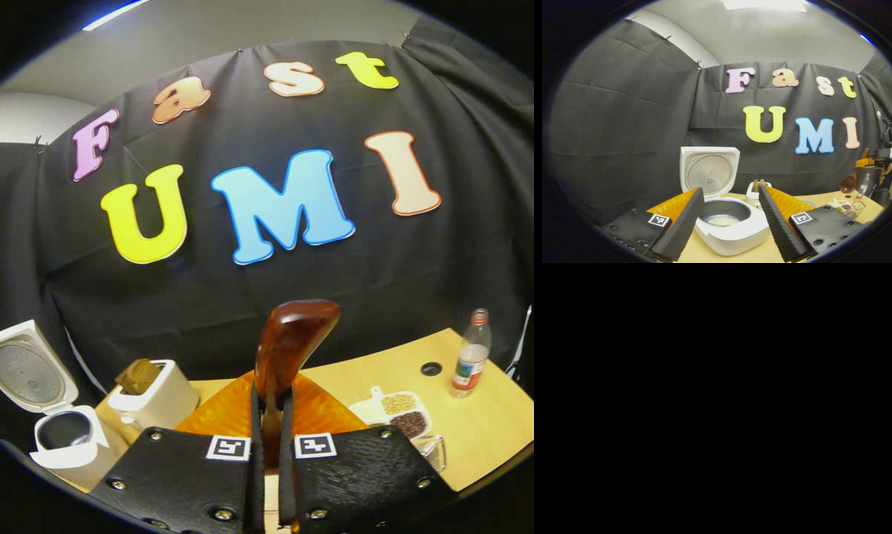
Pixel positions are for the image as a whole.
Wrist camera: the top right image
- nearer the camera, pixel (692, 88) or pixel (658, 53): pixel (658, 53)
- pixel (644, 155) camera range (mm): 766
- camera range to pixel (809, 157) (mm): 748
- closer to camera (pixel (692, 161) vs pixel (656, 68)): pixel (692, 161)
